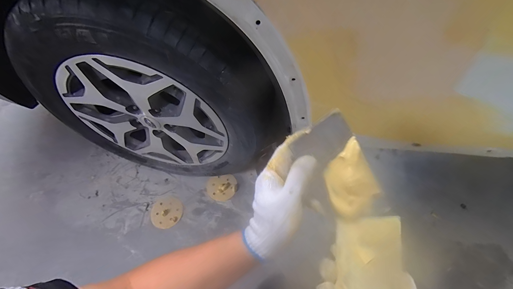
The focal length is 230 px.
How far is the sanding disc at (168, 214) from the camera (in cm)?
87.5
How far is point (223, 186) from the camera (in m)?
0.909
